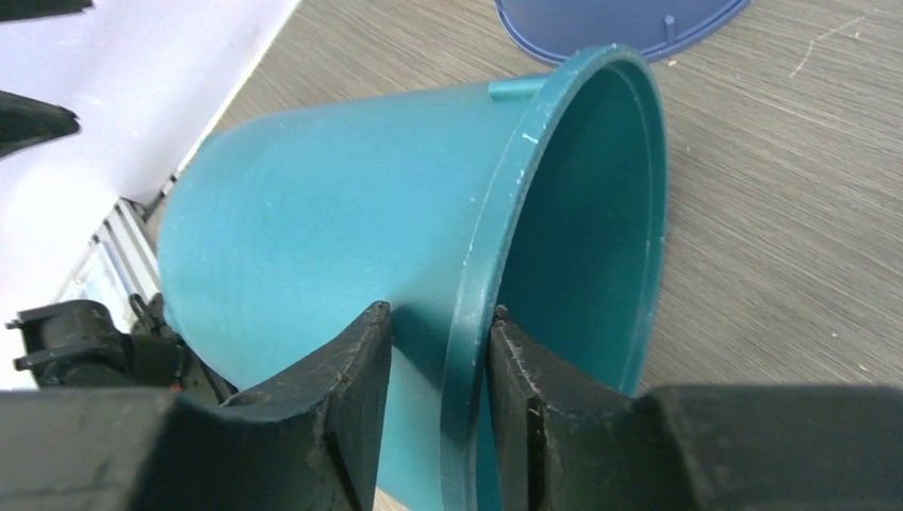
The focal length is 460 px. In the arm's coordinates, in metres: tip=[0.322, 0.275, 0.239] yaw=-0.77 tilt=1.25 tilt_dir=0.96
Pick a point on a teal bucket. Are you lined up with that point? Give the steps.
Teal bucket: at (353, 202)
Where the gripper would land, going straight down: (436, 316)
Gap right in the picture ≈ -0.025 m
Gap up in the picture ≈ 0.040 m
Picture right, in the arm's axes = (cos(yaw), sin(yaw)) = (cos(-0.77), sin(-0.77)) = (0.718, -0.696)
Picture up, in the arm's axes = (-sin(yaw), cos(yaw)) = (0.696, 0.718)
Move = gap right × picture right + gap up × picture up = -0.025 × (0.718, -0.696) + 0.040 × (0.696, 0.718) = (0.010, 0.046) m
New position = tip + move = (0.322, 0.275) + (0.010, 0.046) = (0.332, 0.321) m
Length of the move = √(0.010² + 0.046²) = 0.047 m
Lined up (within 0.02 m)? 0.047 ≥ 0.02, so no
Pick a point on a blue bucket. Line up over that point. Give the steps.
Blue bucket: at (556, 27)
Where the gripper would land, going straight down: (436, 316)
Gap right in the picture ≈ 0.026 m
Gap up in the picture ≈ 0.263 m
Picture right, in the arm's axes = (cos(yaw), sin(yaw)) = (cos(-0.77), sin(-0.77)) = (0.718, -0.696)
Picture up, in the arm's axes = (-sin(yaw), cos(yaw)) = (0.696, 0.718)
Move = gap right × picture right + gap up × picture up = 0.026 × (0.718, -0.696) + 0.263 × (0.696, 0.718) = (0.202, 0.171) m
New position = tip + move = (0.322, 0.275) + (0.202, 0.171) = (0.524, 0.446) m
Length of the move = √(0.202² + 0.171²) = 0.265 m
Lined up to begin with (within 0.02 m)? 0.265 ≥ 0.02, so no
